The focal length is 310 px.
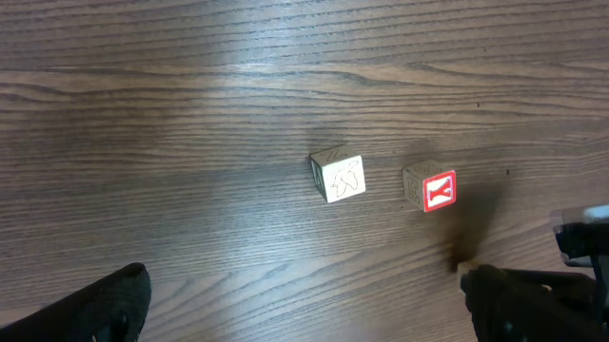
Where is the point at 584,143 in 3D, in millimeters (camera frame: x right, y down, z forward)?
(289, -29, 317)

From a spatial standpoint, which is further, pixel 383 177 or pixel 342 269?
pixel 342 269

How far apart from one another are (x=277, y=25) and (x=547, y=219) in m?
0.354

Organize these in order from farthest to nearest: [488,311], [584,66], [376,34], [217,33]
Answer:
[584,66] > [376,34] > [217,33] > [488,311]

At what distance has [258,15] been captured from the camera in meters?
0.200

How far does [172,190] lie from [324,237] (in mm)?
129

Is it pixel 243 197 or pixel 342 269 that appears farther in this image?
pixel 342 269

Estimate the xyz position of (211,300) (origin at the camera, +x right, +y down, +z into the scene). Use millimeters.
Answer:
(-80, 110, 262)

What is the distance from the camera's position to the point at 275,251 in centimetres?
26.2

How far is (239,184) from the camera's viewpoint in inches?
9.22

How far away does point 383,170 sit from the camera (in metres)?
0.264

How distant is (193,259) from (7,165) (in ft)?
0.437

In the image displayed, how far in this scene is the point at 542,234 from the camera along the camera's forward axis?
34.8 cm

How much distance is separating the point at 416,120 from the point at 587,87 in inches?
7.32

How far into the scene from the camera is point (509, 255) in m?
0.345

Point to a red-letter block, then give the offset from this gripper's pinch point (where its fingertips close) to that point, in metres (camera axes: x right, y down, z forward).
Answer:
(430, 190), offset (0.099, -0.019, 0.148)

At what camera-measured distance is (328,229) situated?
26.9cm

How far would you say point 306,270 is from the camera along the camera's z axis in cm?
27.7

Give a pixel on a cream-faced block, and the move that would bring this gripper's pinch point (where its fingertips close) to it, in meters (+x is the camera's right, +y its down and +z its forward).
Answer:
(339,178), offset (0.024, -0.029, 0.125)
